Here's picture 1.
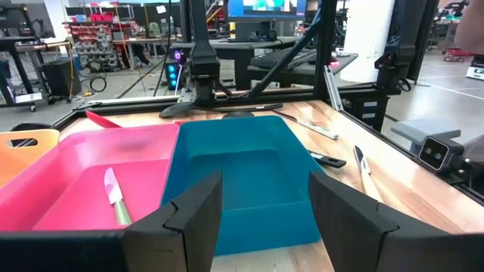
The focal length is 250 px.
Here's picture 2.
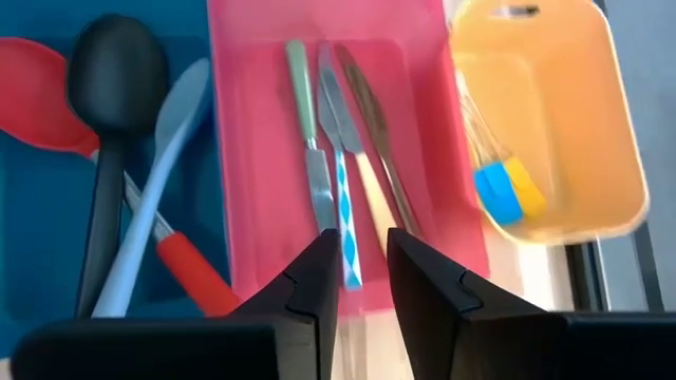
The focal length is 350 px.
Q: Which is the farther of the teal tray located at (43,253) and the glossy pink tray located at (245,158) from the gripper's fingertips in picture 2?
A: teal tray
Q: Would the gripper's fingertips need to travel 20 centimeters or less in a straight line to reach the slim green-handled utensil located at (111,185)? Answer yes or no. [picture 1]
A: No.
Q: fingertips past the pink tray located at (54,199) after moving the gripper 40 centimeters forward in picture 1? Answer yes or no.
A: Yes.
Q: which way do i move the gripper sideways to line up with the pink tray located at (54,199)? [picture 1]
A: left
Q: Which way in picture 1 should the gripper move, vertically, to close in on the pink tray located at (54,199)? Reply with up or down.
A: down
